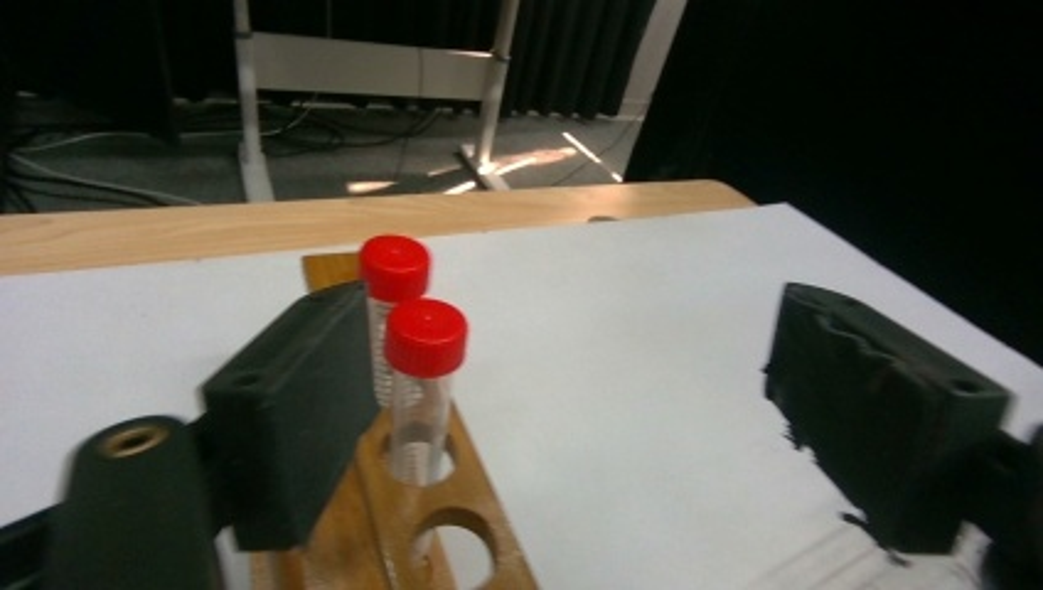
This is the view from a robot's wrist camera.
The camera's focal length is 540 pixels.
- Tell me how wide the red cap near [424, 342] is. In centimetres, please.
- 1.9 cm.
